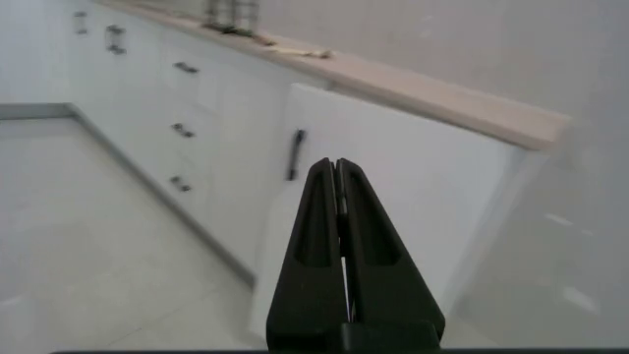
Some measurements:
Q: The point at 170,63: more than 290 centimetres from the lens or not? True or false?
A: false
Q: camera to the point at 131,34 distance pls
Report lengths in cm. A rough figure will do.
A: Looks like 139 centimetres.
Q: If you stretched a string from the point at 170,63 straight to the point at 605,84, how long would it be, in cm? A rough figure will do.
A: Around 140 centimetres.
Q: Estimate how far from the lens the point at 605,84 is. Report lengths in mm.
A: It's roughly 862 millimetres from the lens.
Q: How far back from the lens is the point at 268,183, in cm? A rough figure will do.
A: Roughly 93 centimetres from the viewpoint.
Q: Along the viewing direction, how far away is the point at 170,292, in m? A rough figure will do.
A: 1.03 metres from the camera.
